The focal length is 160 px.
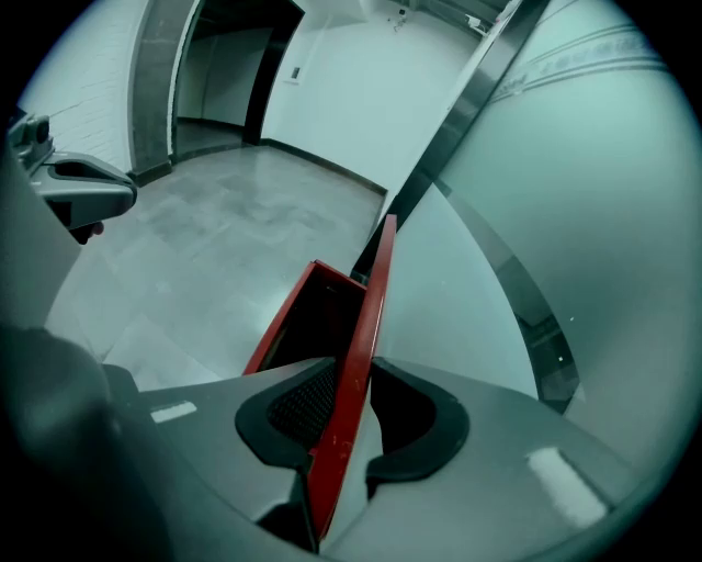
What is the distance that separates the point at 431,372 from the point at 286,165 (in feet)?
9.315

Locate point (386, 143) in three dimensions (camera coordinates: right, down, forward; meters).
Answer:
(0.559, -2.118, 2.187)

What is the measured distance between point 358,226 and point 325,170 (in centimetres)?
158.5

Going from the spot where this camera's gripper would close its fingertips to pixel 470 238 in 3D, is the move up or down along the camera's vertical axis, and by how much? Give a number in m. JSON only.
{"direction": "up", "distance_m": 0.127}

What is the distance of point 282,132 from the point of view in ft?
7.411

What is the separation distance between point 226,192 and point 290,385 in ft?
6.062

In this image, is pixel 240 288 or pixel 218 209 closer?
pixel 240 288

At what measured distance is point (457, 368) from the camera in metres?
0.180

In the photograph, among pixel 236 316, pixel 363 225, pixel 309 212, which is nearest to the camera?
pixel 236 316

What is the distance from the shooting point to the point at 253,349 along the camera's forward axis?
0.673 meters

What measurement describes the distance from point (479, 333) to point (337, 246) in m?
1.282

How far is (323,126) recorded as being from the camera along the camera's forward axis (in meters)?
2.147

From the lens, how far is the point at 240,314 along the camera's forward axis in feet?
2.424

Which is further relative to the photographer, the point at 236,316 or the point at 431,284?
the point at 236,316

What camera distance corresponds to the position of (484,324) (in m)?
0.177

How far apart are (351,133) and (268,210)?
2.056m

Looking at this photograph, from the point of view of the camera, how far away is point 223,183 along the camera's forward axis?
1.293 m

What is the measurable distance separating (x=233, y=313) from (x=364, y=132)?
116.34 inches

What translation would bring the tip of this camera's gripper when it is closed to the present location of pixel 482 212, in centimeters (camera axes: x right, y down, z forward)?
(27.5, -18.3, 16.7)

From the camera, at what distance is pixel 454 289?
0.879ft

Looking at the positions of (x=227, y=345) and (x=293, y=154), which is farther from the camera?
(x=293, y=154)

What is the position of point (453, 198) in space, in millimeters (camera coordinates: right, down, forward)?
(306, -233, 422)

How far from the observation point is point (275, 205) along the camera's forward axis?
1395mm

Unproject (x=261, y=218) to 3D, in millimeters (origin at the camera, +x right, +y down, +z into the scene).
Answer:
(-736, -463, 1209)

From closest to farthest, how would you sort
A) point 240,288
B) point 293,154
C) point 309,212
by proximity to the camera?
point 240,288 < point 309,212 < point 293,154

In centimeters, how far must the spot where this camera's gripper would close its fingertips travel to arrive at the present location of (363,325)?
2.6

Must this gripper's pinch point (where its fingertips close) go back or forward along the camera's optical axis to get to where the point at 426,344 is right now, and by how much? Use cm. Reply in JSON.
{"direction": "forward", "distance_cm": 16.1}
